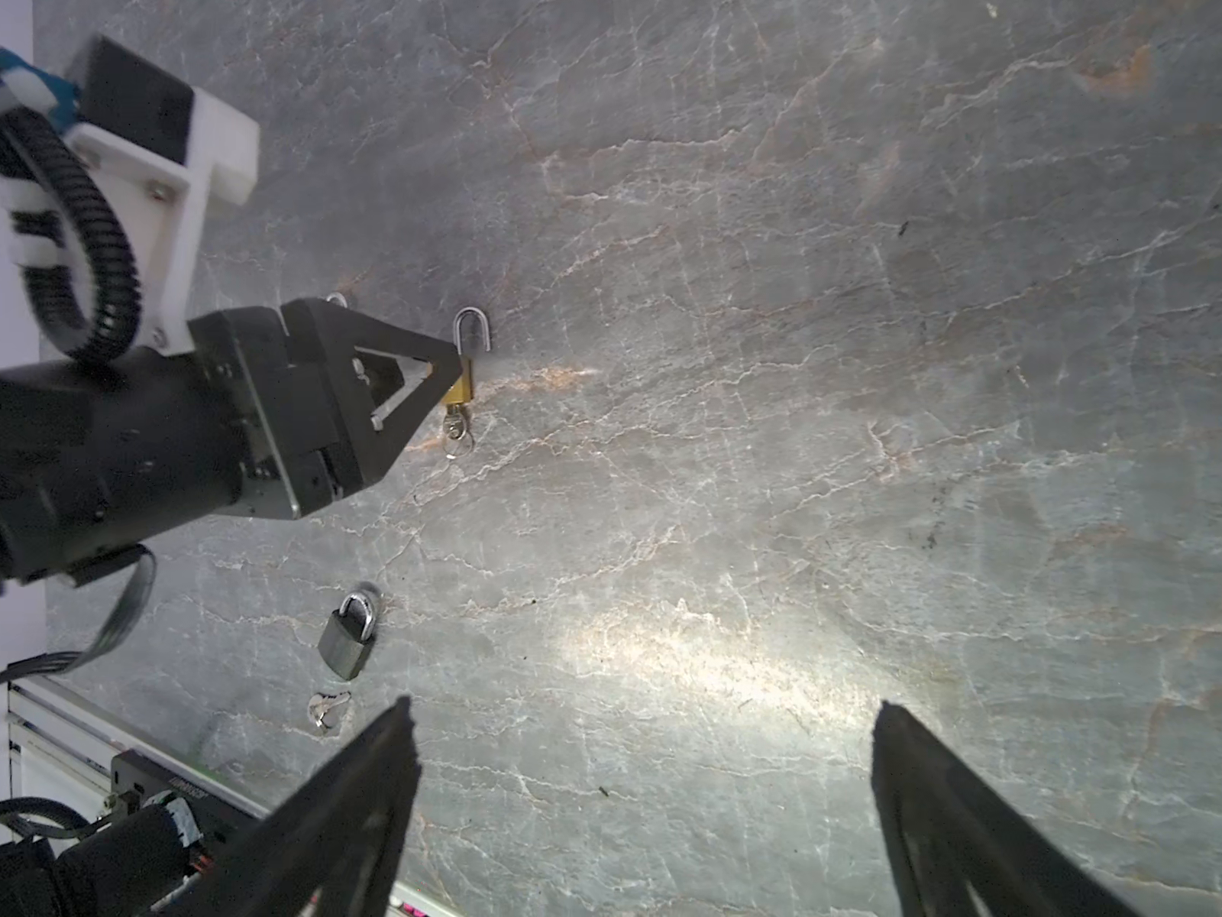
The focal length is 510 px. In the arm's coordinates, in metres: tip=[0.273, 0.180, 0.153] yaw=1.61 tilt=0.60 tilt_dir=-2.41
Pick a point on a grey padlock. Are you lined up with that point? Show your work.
Grey padlock: pixel (347, 641)
Spot straight below the gripper: (767, 559)
Error right in the image ~ -0.253 m
Error up in the image ~ -0.067 m
Image right, in the arm's axes = (cos(yaw), sin(yaw)) = (cos(1.61), sin(1.61)) = (-0.039, 0.999)
Image up, in the arm's axes = (-sin(yaw), cos(yaw)) = (-0.999, -0.039)
Move = error right * image right + error up * image up = -0.253 * (-0.039, 0.999) + (-0.067) * (-0.999, -0.039) = (0.077, -0.250) m
Goal = tip + move = (0.273, 0.180) + (0.077, -0.250) = (0.350, -0.070) m
Distance to move = sqrt(0.077**2 + (-0.250)**2) = 0.262 m
Lined up (within 0.02 m)? 0.262 >= 0.02, so no
